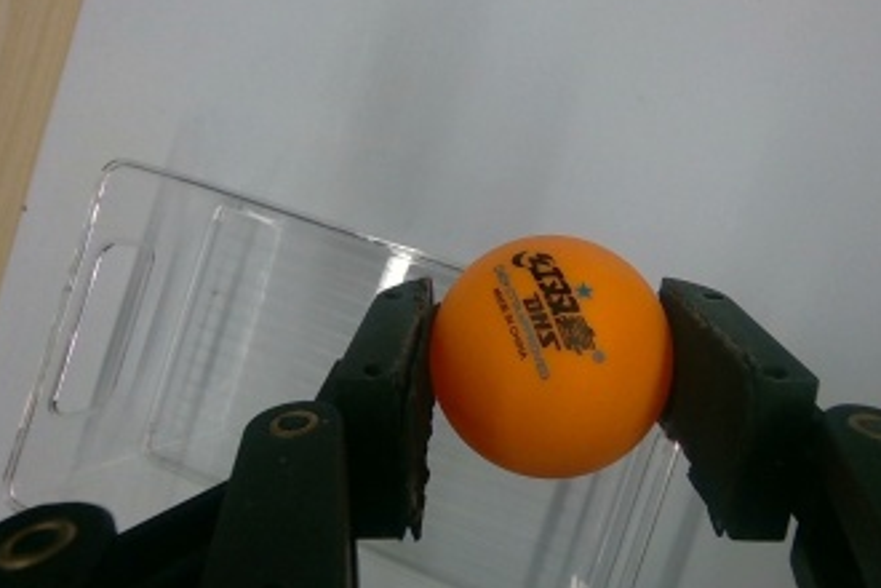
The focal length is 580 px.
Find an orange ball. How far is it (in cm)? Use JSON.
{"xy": [548, 340], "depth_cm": 6.9}
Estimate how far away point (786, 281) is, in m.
0.27
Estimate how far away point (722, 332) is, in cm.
7.6
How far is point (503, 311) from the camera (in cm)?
7.1
